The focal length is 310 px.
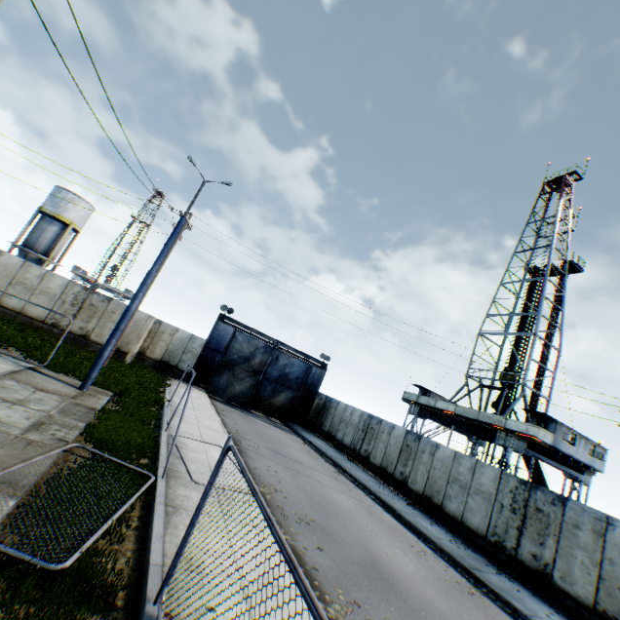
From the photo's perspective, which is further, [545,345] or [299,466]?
[545,345]

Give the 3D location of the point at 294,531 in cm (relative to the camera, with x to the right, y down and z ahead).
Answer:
(-40, 583, 817)

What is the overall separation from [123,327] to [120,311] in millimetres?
9530

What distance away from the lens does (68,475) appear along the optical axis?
605 cm

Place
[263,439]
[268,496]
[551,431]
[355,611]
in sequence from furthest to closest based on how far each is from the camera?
[551,431], [263,439], [268,496], [355,611]

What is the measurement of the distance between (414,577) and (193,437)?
27.2 feet

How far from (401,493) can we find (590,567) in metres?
8.51

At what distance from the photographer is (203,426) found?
13771 mm

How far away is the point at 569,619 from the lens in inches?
386

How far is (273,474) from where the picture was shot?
39.7 ft

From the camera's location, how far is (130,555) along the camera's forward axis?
495 cm

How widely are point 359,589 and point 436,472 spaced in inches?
447

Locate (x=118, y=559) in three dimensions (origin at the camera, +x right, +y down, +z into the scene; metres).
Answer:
(-2.87, 3.74, 4.66)

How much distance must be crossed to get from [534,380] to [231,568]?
3314 centimetres

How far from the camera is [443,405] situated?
2828cm

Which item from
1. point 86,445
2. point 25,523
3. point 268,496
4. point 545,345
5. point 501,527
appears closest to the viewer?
point 25,523

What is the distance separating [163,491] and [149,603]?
3114 millimetres

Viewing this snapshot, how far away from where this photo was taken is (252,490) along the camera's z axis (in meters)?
3.11

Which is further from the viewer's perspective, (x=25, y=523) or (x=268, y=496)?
(x=268, y=496)

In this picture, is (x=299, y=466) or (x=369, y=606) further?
(x=299, y=466)

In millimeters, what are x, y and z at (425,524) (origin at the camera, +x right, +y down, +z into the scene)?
(4993, 9317, 13467)

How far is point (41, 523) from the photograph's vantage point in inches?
188

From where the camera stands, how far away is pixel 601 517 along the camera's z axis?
10526 mm
